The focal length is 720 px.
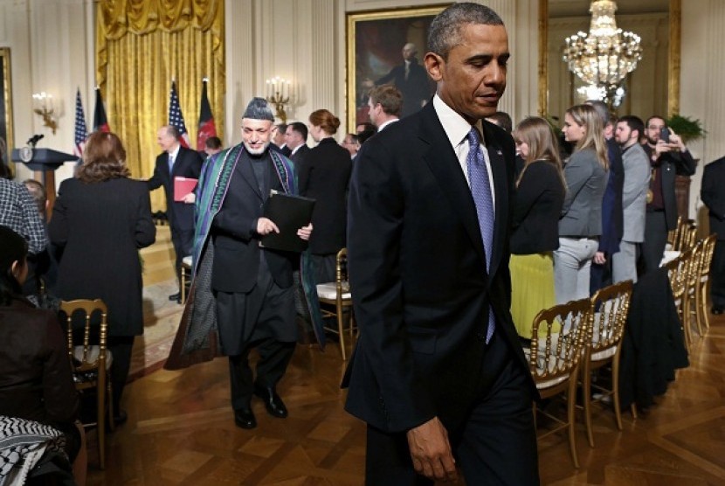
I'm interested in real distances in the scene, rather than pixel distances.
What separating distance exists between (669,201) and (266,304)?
4.67m

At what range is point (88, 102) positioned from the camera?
13.0 meters

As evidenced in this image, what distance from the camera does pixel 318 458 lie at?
362cm

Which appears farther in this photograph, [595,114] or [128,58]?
[128,58]

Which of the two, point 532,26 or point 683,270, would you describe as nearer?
point 683,270

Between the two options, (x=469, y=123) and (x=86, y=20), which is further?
(x=86, y=20)

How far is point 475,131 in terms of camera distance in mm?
1859

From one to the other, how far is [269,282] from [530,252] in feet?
5.09

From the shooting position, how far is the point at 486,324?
184cm

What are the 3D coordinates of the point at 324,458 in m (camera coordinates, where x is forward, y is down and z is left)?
(3.62, 1.08, 0.19)

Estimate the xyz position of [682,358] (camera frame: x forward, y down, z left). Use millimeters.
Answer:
(4301, 688, -1902)

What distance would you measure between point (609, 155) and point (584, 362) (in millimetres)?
2276

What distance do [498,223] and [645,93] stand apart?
9282mm

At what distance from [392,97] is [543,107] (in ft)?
19.6

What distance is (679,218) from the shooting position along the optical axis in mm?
8016

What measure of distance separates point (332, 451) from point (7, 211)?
197cm

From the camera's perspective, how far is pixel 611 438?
12.9ft

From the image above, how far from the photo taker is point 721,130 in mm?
9922

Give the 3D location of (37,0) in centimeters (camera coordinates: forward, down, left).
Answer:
(1289, -432, 578)

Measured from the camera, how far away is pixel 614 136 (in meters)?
6.66

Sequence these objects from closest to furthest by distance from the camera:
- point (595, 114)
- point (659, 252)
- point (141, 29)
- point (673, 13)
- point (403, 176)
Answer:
1. point (403, 176)
2. point (595, 114)
3. point (659, 252)
4. point (673, 13)
5. point (141, 29)

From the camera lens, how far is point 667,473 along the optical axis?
136 inches

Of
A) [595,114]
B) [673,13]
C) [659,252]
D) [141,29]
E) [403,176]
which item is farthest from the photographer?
[141,29]
